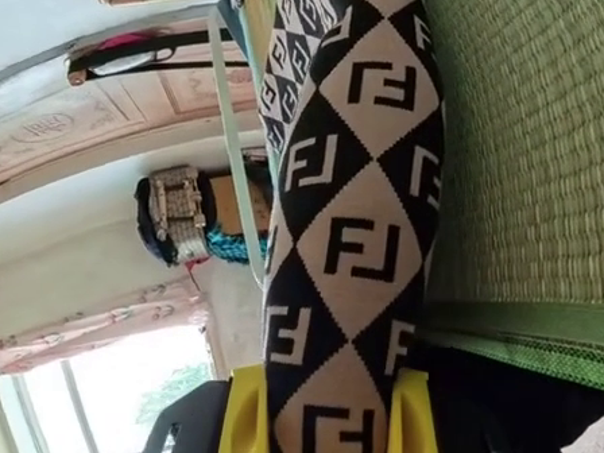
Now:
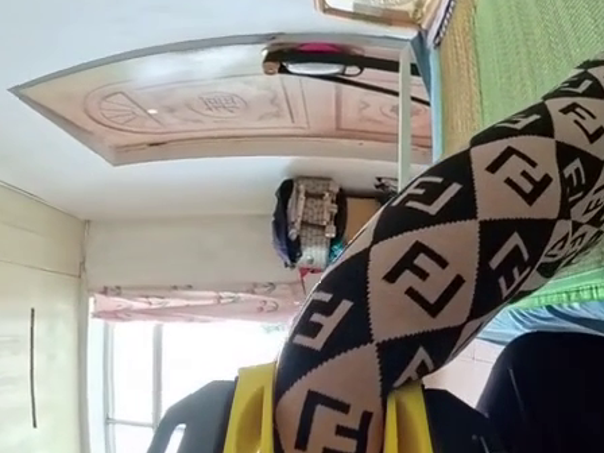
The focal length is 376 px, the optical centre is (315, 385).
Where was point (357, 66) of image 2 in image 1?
[168, 47]
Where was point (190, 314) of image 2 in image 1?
[90, 342]
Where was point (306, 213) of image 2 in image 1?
[170, 208]
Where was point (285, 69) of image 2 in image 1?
[92, 74]
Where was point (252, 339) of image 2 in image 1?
[161, 347]
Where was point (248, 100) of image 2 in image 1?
[72, 114]
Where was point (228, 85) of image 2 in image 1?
[45, 106]
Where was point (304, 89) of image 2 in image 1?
[124, 85]
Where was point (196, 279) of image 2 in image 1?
[85, 304]
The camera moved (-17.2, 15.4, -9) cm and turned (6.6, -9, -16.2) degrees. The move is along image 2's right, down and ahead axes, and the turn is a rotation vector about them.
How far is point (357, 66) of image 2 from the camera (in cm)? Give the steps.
Match in image 1: (168, 47)
Lens distortion: too large to triangulate
Depth by eye ≈ 108.4 cm
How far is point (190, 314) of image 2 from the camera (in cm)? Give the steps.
Match in image 1: (90, 342)
Lens distortion: too large to triangulate
Depth by eye ≈ 306.4 cm
